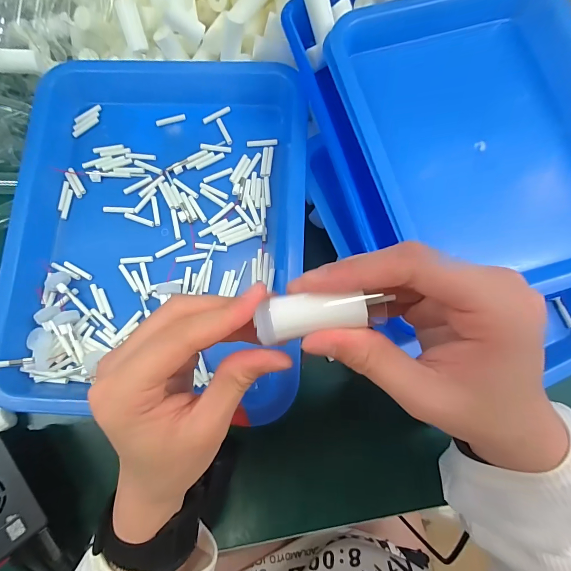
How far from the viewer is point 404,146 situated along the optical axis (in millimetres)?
414

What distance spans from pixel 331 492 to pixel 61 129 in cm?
43.6

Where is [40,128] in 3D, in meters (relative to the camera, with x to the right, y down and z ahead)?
(-0.236, -0.149, 0.305)

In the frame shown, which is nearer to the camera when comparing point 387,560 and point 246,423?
point 246,423

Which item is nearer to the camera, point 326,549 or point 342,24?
point 342,24

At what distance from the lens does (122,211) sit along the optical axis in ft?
1.02

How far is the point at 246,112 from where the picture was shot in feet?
1.11

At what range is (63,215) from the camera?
1.015ft

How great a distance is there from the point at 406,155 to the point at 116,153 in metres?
0.33

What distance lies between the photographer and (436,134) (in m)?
0.40

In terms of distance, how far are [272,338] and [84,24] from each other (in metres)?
0.40

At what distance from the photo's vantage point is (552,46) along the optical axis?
321 mm

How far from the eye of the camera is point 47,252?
0.976 feet

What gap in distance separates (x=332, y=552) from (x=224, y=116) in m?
0.51

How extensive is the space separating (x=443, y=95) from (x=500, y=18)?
0.226 ft

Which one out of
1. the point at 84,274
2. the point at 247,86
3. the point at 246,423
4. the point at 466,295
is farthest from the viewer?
the point at 247,86

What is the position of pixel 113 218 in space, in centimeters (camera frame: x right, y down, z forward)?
(-16.9, -6.4, 31.1)

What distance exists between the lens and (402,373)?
0.14m

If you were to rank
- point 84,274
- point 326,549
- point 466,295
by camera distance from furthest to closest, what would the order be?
1. point 326,549
2. point 84,274
3. point 466,295

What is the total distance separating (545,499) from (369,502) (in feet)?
0.51

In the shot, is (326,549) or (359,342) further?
(326,549)

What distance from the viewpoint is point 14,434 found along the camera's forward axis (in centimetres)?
23.5

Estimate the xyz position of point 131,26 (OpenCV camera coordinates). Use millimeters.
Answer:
(-154, -255, 328)
